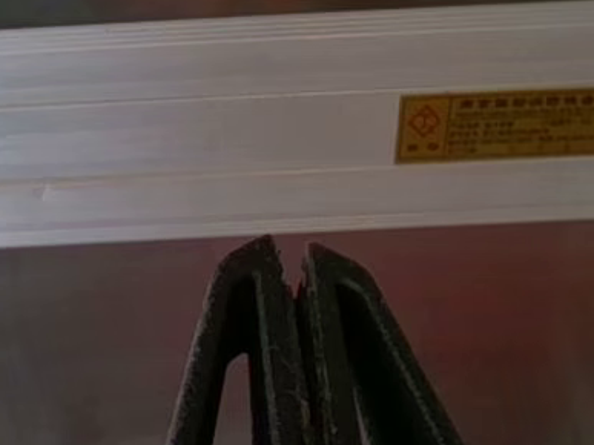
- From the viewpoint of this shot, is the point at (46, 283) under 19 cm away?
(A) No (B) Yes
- A
